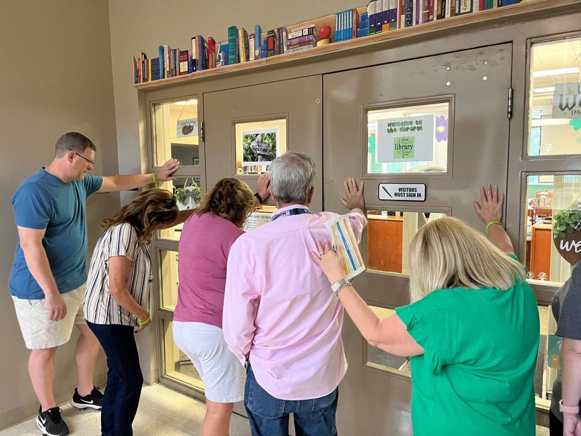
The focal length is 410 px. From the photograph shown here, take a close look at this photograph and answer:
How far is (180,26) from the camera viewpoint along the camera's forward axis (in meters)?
2.88

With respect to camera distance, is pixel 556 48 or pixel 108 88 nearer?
pixel 556 48

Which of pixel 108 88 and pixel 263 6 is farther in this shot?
pixel 108 88

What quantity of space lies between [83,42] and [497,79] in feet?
9.48

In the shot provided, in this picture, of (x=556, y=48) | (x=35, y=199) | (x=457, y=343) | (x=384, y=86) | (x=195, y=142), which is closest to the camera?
(x=457, y=343)

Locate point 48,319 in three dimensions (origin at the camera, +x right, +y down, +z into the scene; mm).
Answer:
(-1546, 648, 2643)

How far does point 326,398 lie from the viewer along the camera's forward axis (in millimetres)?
1646

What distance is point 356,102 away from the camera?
2145 millimetres

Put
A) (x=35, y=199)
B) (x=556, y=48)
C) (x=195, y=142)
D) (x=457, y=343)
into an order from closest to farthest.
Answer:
(x=457, y=343) < (x=556, y=48) < (x=35, y=199) < (x=195, y=142)

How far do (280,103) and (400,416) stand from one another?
6.03 ft

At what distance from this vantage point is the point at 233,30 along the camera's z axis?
2441 millimetres

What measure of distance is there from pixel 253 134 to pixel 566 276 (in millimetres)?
1803

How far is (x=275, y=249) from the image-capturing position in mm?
1506

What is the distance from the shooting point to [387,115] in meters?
2.10

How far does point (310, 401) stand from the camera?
161 centimetres

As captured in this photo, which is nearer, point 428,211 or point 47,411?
point 428,211

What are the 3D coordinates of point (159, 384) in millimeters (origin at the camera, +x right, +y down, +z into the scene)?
(-1053, 1335, 3322)

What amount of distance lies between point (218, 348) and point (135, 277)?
0.64 metres

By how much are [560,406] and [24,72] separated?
3.47 metres

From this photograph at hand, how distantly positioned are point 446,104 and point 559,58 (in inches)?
18.1

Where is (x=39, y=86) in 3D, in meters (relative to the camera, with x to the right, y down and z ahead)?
(-1.75, -0.92, 2.89)

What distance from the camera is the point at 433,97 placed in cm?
192

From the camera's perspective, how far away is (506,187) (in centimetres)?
178
